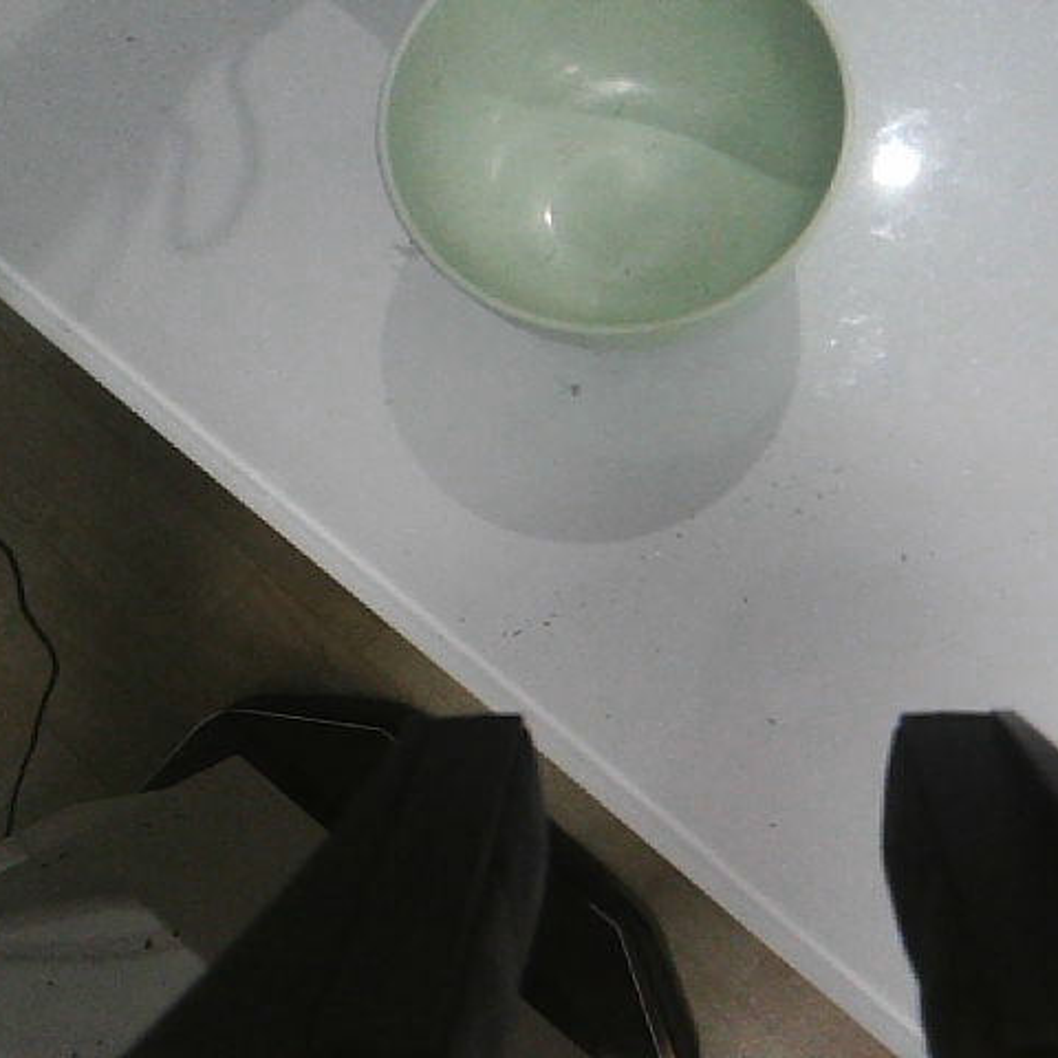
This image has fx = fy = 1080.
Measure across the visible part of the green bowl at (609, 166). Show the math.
Actual span ≈ 12.7 cm
Opposite edges: (384, 167), (836, 167)
Span in the image = 836 - 384 = 452 px
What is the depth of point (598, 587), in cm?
33.9
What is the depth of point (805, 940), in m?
0.312
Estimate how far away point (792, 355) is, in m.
0.358
